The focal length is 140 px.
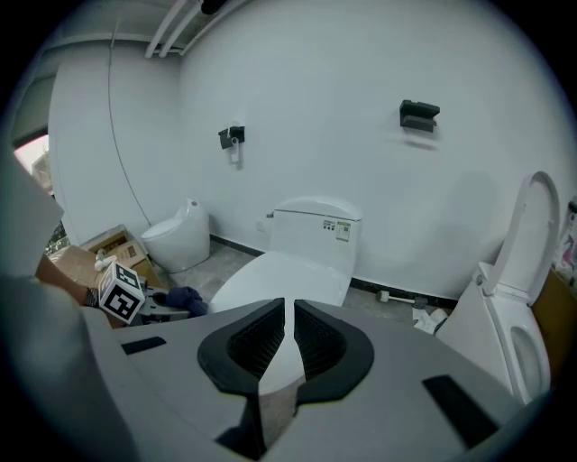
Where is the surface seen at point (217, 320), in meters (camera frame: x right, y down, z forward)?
(-0.045, 0.053, 0.069)

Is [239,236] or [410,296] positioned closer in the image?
[410,296]

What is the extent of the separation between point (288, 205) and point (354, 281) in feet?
2.365

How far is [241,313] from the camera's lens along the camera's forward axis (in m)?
0.080

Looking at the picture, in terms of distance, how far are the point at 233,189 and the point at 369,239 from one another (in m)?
1.104

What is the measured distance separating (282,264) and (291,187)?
542mm

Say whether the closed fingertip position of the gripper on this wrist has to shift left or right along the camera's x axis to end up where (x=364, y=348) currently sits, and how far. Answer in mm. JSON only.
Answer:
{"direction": "right", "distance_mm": 40}

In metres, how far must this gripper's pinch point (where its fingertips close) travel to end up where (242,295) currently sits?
0.329

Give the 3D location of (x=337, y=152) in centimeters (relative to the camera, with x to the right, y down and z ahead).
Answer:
(24.0, -43.0, 63.0)

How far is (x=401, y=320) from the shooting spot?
2.055 feet

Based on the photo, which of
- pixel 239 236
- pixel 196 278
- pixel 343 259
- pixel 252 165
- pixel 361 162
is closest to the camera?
pixel 343 259

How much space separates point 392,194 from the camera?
586 millimetres

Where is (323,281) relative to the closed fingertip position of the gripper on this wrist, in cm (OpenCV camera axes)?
(10.7, 10.0, 30.8)

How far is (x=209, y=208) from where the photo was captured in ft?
4.506

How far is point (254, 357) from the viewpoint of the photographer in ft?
0.221

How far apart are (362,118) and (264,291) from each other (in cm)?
85.8

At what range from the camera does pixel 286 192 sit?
87.3 cm

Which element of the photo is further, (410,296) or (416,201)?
(410,296)

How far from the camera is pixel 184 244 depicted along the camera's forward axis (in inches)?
38.76

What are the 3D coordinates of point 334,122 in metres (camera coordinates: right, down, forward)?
(0.218, -0.576, 0.567)

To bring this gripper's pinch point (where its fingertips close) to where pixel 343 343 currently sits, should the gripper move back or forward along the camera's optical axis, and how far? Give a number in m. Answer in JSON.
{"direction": "back", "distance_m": 0.053}

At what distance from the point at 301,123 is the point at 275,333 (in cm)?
89.0

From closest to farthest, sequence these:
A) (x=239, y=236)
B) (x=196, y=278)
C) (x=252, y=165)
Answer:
(x=252, y=165) < (x=196, y=278) < (x=239, y=236)

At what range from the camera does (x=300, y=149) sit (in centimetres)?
70.8

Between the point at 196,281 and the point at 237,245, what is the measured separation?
53.8 centimetres

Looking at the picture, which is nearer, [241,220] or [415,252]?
[415,252]

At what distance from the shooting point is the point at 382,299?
75.9 cm
